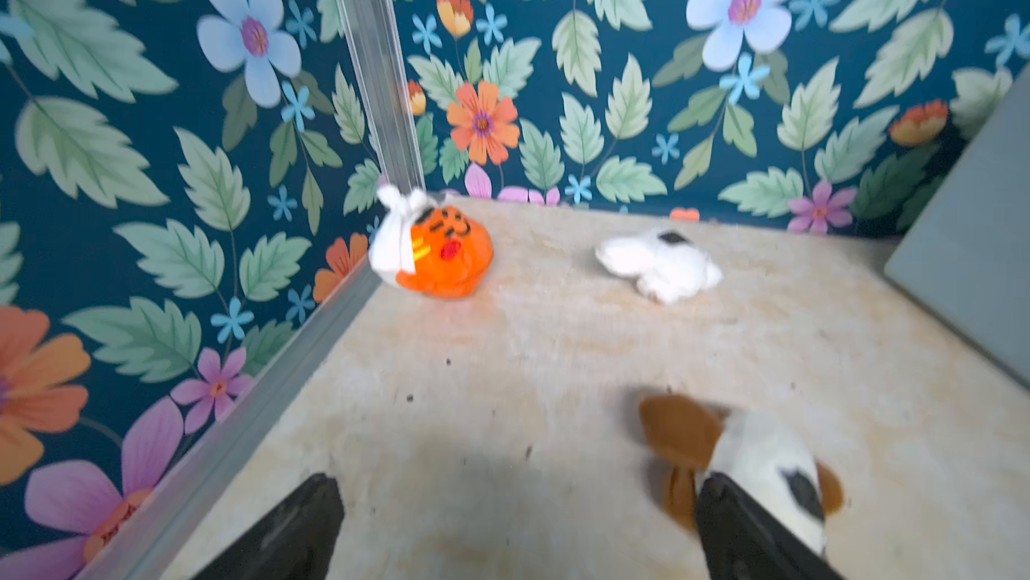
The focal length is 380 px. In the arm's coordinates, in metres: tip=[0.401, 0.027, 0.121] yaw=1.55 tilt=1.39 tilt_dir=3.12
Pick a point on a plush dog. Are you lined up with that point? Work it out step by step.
Plush dog: pixel (757, 452)
Where the gripper would land if lowered vertically: below the image
Offset right in the image ≈ 0.109 m
Offset up in the image ≈ 0.051 m
Image right, in the arm's axes = (cos(yaw), sin(yaw)) = (cos(1.55), sin(1.55)) = (0.021, 1.000)
Image up, in the arm's axes = (-sin(yaw), cos(yaw)) = (-1.000, 0.021)
Move = offset right × image right + offset up × image up = 0.109 × (0.021, 1.000) + 0.051 × (-1.000, 0.021) = (-0.049, 0.110) m
Goal = tip + move = (0.401, 0.027) + (-0.049, 0.110) = (0.352, 0.137) m
Distance to move = √((-0.049)² + 0.110²) = 0.120 m
Lined up (within 0.02 m)? 0.120 ≥ 0.02, so no
